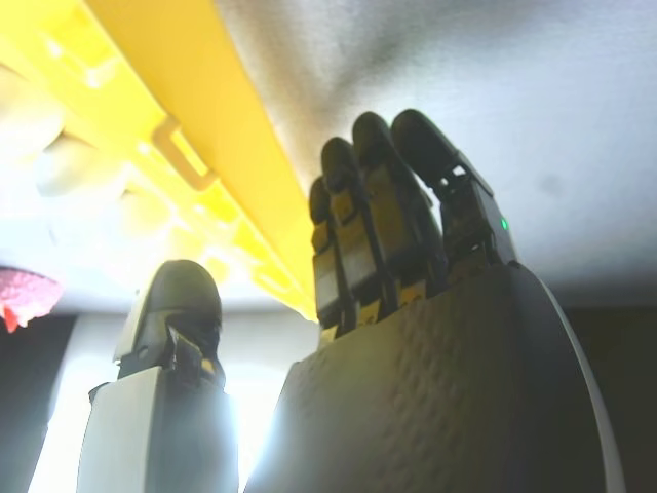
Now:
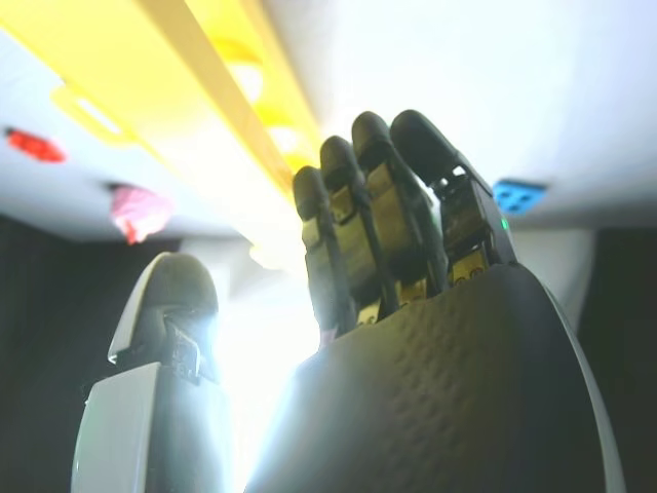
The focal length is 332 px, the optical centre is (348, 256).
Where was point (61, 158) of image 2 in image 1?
out of view
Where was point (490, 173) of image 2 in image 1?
hidden
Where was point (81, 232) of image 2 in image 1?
out of view
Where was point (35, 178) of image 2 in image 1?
out of view
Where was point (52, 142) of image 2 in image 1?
out of view
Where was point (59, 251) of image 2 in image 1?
out of view
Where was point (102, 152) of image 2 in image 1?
out of view
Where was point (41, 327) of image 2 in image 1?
out of view
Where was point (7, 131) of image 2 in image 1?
out of view
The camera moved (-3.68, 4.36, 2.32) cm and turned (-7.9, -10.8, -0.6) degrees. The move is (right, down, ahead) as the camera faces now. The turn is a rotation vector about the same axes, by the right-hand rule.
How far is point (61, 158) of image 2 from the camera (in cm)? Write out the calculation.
In image 1: out of view, so can't triangulate
Depth ≈ 36.7 cm
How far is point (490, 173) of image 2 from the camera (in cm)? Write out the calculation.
In image 1: hidden, so can't triangulate
Depth ≈ 29.1 cm
